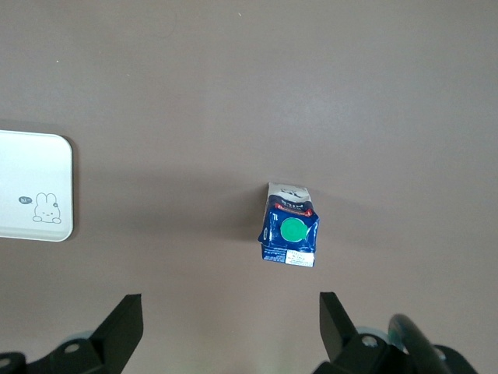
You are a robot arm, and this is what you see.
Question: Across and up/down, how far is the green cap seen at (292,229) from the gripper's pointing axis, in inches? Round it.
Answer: Right: 3 in / down: 1 in

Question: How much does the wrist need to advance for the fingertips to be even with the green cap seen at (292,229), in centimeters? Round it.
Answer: 24 cm

